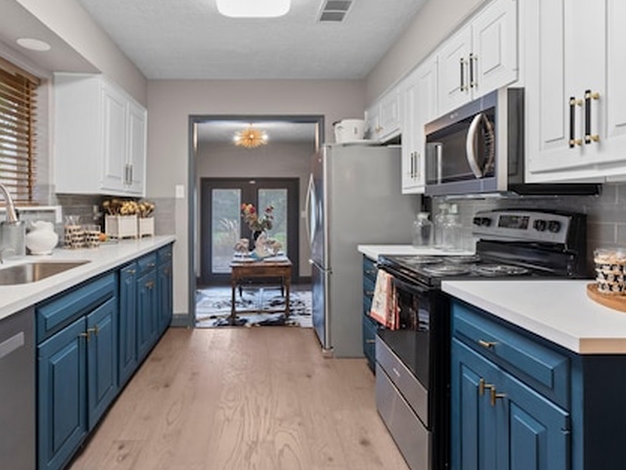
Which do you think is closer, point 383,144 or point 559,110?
point 559,110

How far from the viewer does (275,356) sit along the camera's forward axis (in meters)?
3.56

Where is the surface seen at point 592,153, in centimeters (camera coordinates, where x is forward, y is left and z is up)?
(150, -84, 25)

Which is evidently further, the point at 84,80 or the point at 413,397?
the point at 84,80

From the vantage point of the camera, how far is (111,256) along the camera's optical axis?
2559 millimetres

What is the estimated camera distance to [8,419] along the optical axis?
4.47 ft

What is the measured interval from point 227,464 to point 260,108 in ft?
10.4

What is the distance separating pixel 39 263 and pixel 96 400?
0.79 meters

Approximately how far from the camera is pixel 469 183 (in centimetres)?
218

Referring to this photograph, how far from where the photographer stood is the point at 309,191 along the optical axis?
160 inches

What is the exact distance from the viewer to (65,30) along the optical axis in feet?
7.72

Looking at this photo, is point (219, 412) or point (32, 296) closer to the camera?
point (32, 296)

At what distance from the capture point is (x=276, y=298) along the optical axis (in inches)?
226

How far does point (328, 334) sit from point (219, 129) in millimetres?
3693

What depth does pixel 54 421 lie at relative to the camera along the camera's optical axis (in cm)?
172

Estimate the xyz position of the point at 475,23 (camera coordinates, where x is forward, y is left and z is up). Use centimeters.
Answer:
(220, -75, 100)

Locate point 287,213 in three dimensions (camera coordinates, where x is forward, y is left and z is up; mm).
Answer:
(7487, 448, 357)

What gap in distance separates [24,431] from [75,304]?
21.4 inches

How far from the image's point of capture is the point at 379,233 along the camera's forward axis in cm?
355

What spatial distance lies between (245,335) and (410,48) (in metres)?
2.70

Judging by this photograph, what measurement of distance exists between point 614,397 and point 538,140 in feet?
3.08

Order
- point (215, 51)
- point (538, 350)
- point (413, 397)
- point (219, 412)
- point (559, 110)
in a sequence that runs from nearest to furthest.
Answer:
point (538, 350), point (559, 110), point (413, 397), point (219, 412), point (215, 51)

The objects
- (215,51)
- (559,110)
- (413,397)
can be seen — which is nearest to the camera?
(559,110)
